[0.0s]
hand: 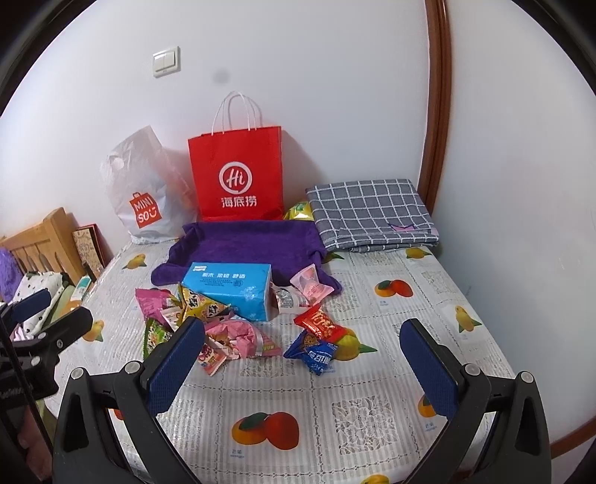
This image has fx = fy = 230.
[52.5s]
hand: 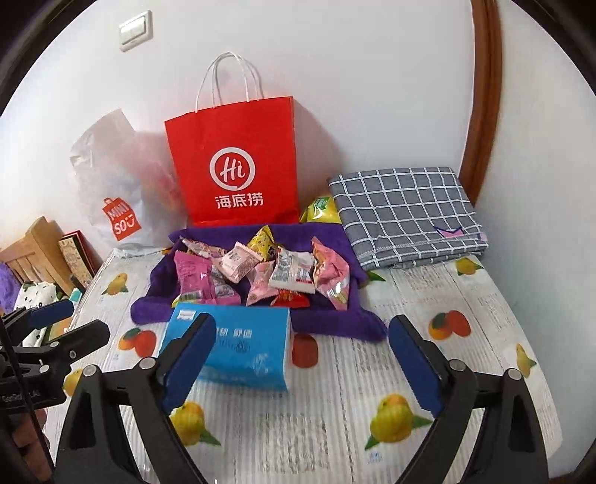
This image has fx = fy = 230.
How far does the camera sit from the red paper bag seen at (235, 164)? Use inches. 14.5 inches
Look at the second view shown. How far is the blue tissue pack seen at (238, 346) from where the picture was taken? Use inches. 8.9 inches
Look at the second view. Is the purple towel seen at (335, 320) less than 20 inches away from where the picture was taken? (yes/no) yes
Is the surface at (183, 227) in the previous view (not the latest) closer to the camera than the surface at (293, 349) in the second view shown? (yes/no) no
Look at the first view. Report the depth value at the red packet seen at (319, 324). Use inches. 13.4 inches
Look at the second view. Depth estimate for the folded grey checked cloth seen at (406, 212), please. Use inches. 17.5 inches
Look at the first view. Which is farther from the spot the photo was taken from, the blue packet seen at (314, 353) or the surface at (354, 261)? the surface at (354, 261)
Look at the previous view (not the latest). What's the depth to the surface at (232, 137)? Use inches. 18.7 inches
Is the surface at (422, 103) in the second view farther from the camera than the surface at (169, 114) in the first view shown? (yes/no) no
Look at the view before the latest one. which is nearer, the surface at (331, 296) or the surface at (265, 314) the surface at (265, 314)
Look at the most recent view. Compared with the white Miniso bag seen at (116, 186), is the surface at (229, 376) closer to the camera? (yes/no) yes
